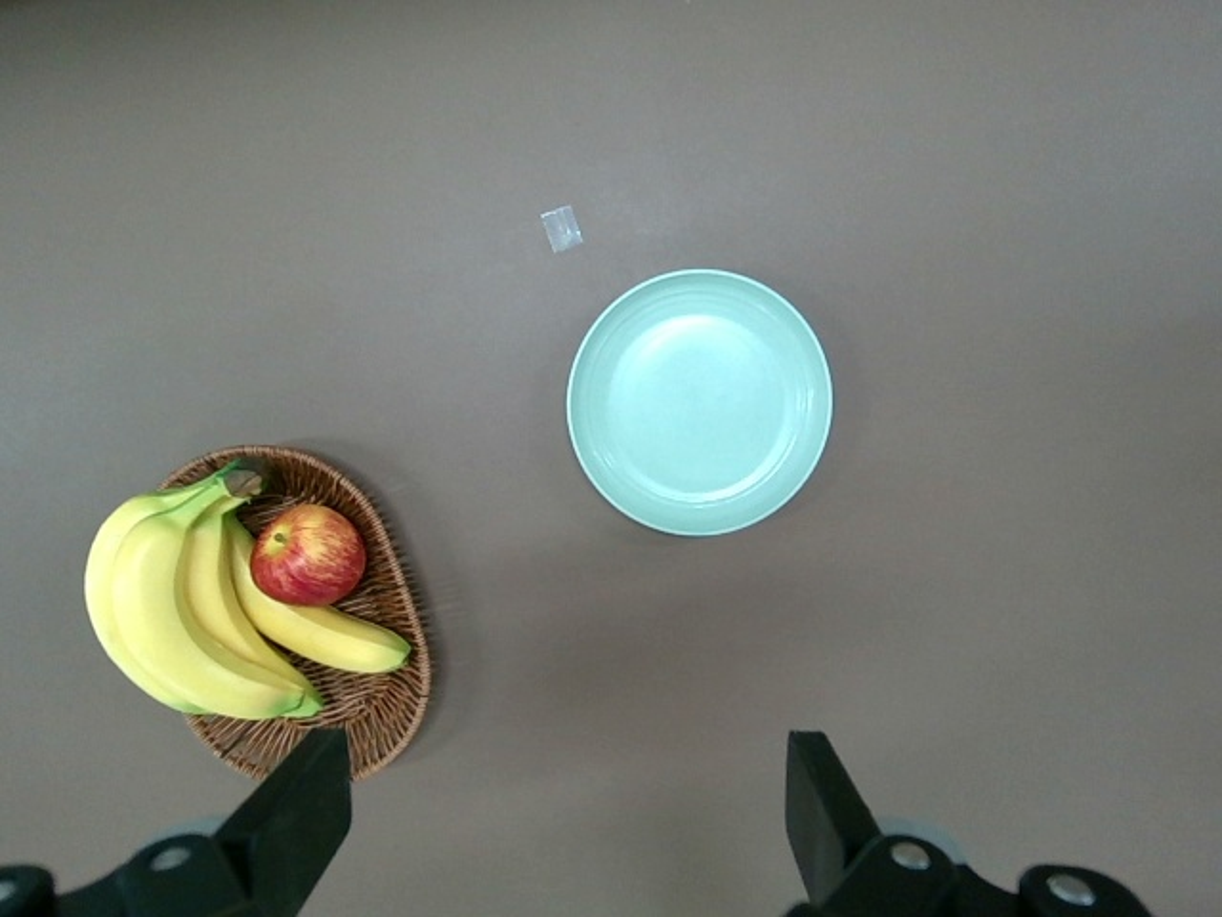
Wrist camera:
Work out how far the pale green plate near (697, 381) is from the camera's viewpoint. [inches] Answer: Estimated at 22.4 inches.
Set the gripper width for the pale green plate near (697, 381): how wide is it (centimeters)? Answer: About 19.6 centimeters.
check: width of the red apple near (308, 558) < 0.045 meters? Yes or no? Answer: No.
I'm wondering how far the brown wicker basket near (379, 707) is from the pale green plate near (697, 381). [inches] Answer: Estimated: 14.2 inches.
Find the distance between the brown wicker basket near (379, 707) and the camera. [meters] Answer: Looks like 0.589 meters.
